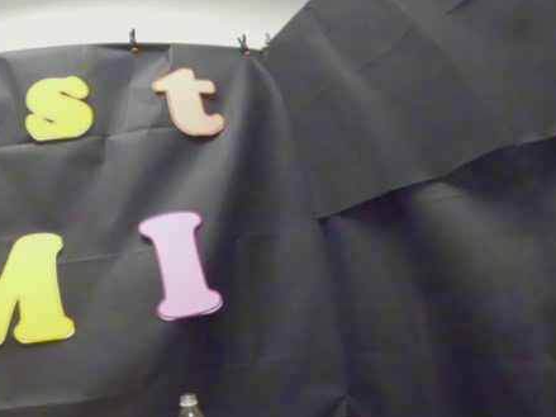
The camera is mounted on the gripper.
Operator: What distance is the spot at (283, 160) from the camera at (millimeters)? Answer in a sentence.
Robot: In camera coordinates, the spot at (283, 160) has a depth of 1260 millimeters.
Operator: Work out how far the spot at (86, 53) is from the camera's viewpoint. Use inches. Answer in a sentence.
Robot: In camera coordinates, the spot at (86, 53) has a depth of 44.7 inches.
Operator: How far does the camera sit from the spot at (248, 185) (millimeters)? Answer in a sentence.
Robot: The spot at (248, 185) is at a depth of 1185 millimeters.
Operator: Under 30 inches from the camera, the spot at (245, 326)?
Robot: no
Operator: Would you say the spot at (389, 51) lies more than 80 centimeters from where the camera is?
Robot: yes
